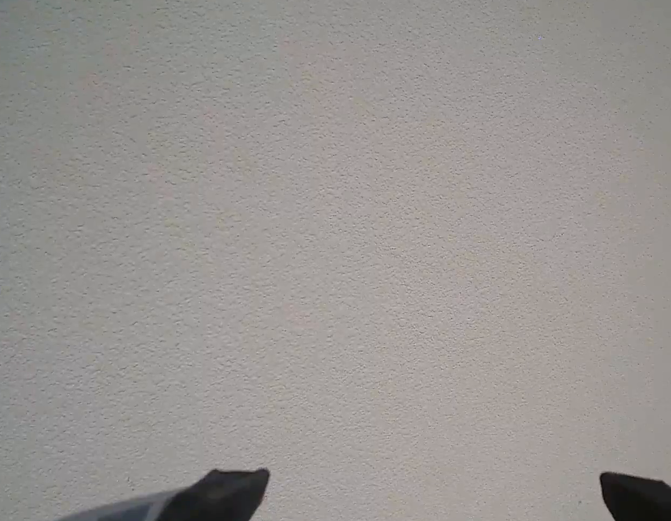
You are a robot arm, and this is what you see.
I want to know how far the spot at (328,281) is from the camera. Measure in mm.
Approximately 464 mm.
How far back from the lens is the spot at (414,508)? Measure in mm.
Approximately 519 mm.
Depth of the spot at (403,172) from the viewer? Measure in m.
Approximately 0.485 m.
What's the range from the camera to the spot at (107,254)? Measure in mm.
Approximately 397 mm.
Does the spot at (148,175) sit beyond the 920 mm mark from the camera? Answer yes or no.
No.
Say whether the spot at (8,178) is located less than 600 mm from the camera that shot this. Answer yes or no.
Yes.
